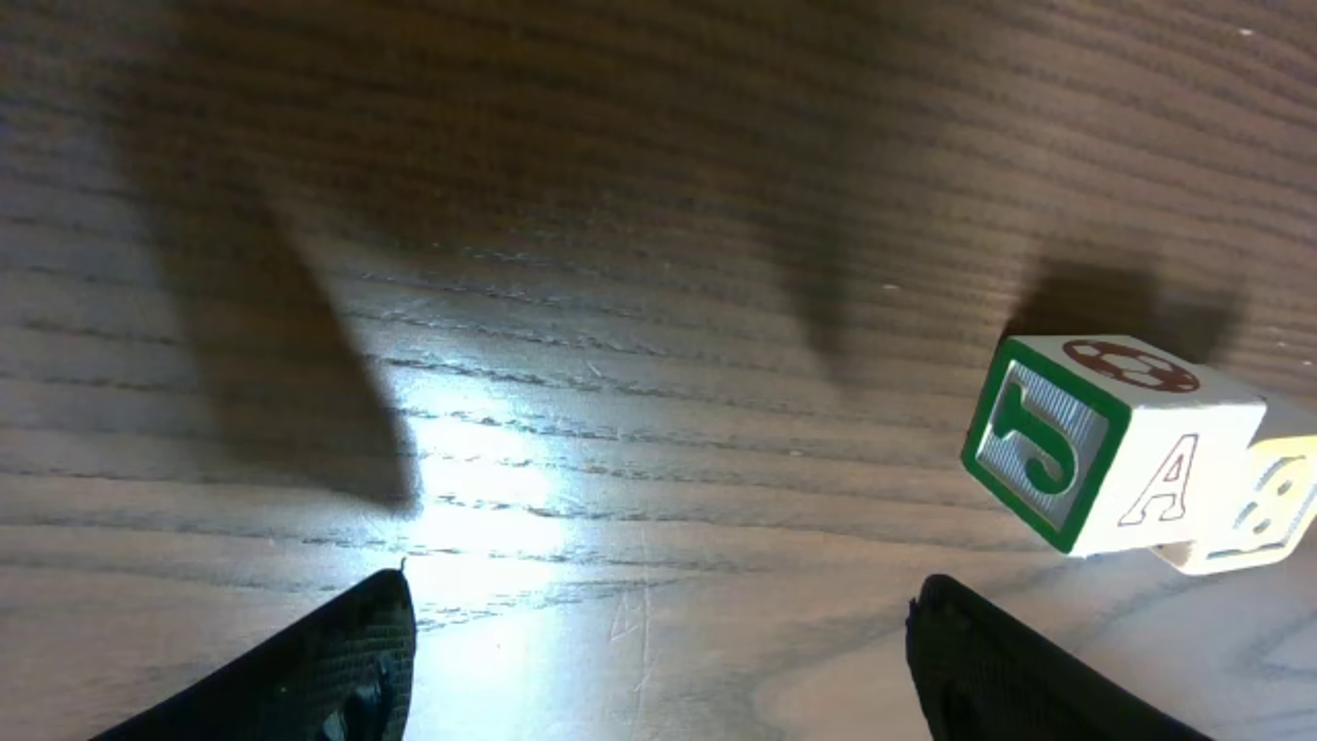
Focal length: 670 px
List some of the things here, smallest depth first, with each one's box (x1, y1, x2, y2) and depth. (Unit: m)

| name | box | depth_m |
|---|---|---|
| alphabet block | [963, 336, 1266, 556] | 0.093 |
| alphabet block | [1154, 393, 1317, 574] | 0.110 |

